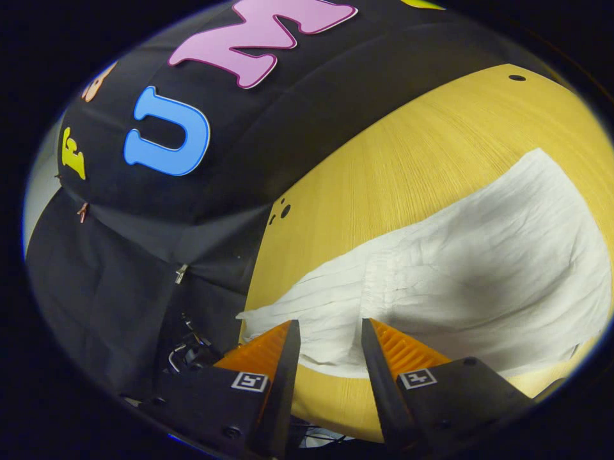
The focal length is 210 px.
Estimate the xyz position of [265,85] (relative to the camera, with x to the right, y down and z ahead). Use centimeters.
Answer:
(-9.8, -34.9, 32.5)

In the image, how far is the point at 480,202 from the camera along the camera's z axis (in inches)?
6.28

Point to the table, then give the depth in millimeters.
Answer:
(403, 160), 327 millimeters

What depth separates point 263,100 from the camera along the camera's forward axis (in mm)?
363

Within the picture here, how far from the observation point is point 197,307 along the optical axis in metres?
0.947

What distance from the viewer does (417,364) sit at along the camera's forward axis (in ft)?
0.227

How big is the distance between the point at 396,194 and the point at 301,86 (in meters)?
0.329

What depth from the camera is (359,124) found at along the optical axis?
1.464 feet

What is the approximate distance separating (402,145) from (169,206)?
735 millimetres

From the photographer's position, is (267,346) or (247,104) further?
(247,104)

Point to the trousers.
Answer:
(460, 268)

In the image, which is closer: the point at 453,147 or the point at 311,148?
the point at 453,147

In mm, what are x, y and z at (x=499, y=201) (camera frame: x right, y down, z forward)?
(197, -36, 138)

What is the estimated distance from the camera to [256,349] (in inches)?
3.78

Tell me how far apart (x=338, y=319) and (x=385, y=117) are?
528 millimetres

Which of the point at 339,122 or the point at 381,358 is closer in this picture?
the point at 381,358

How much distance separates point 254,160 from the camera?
0.532m

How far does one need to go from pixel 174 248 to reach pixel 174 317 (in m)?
0.531

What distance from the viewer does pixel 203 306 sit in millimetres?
951
